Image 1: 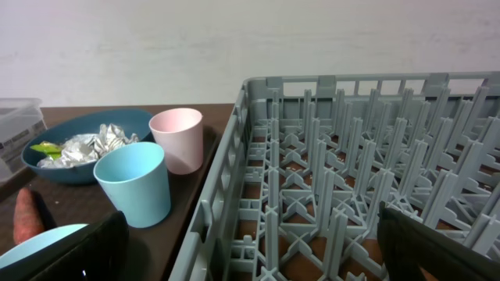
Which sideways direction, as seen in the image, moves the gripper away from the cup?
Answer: right
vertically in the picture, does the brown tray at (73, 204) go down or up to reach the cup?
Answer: up
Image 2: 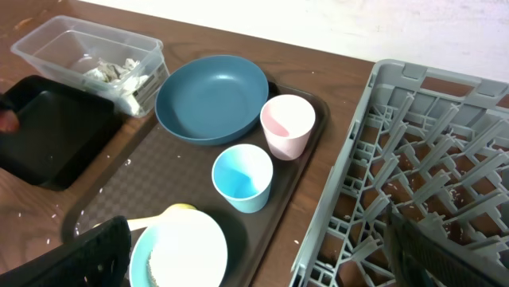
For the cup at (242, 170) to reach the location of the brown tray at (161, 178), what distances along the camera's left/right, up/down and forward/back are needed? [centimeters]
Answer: left by 13.5 cm, then down by 2.1 cm, then forward by 5.6 cm
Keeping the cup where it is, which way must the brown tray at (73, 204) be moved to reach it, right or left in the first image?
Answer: right
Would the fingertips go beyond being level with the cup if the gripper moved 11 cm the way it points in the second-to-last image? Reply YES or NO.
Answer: NO
